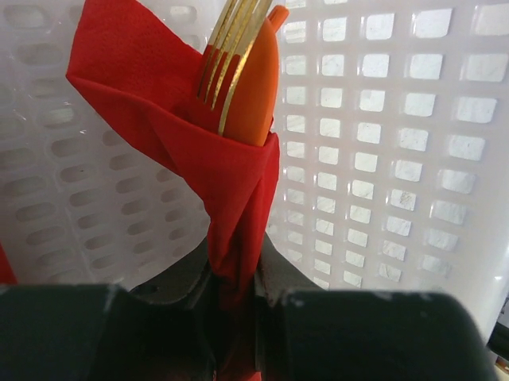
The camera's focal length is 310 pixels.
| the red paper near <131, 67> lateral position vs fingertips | left: 0.031 m |
